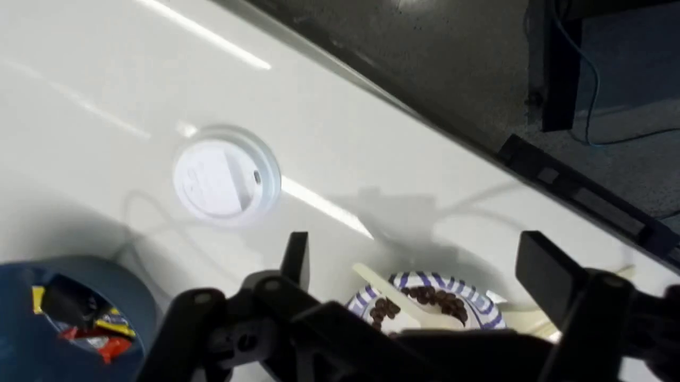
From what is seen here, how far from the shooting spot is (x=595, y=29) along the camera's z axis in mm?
901

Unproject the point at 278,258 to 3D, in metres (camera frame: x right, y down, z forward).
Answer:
(-0.059, 0.061, 0.363)

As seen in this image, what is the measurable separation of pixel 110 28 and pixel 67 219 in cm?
18.7

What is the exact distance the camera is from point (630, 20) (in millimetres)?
885

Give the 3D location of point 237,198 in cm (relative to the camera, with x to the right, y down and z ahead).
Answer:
(-8.7, 0.5, 32.9)

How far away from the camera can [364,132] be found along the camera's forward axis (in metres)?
0.318

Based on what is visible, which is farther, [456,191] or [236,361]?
[456,191]

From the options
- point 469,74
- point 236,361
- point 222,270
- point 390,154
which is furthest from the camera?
point 469,74

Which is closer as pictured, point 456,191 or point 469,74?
point 456,191

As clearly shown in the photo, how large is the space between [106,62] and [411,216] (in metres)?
0.285

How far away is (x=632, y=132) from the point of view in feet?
3.209

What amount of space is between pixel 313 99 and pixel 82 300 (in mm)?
277

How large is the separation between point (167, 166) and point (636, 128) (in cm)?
109.8

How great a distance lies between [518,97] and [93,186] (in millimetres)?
970

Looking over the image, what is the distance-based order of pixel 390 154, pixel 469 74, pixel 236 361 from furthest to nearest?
pixel 469 74
pixel 390 154
pixel 236 361

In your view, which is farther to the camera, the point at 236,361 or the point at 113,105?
the point at 113,105

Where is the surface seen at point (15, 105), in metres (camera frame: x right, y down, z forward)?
(-0.286, -0.077, 0.343)

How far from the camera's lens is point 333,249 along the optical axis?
1.162 ft

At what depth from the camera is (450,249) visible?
343mm

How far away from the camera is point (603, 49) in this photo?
91.5 cm

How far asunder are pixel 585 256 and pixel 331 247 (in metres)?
0.217

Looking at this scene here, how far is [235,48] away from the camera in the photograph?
0.308 meters

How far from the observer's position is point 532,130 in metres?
1.025
